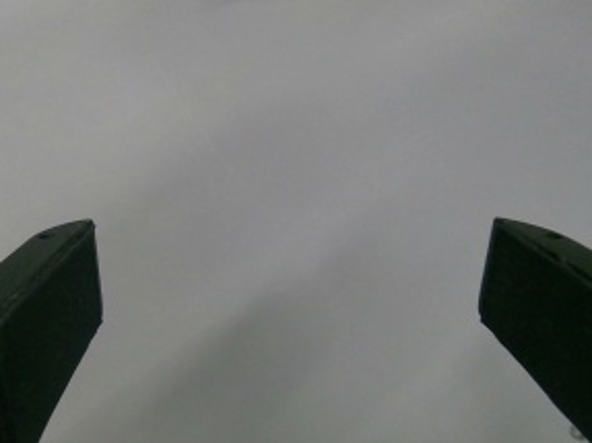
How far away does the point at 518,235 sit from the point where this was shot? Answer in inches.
approx. 3.3 inches

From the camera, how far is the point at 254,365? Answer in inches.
approx. 5.3 inches

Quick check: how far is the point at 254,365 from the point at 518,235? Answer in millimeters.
approx. 84 millimeters

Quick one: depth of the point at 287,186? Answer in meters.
approx. 0.171 meters

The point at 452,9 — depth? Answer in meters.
approx. 0.232 meters

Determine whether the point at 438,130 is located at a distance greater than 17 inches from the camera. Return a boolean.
false

